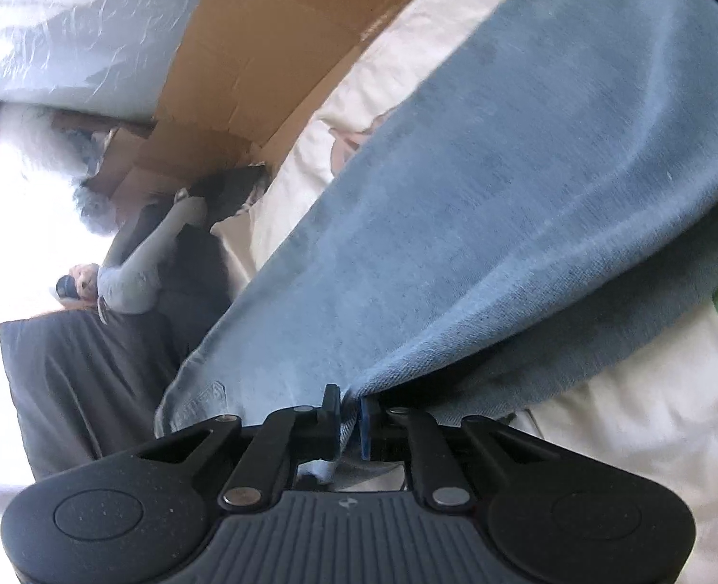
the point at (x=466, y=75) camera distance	8.6 in.
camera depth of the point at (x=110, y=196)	23.5 in.
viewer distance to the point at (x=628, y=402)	5.1 in.
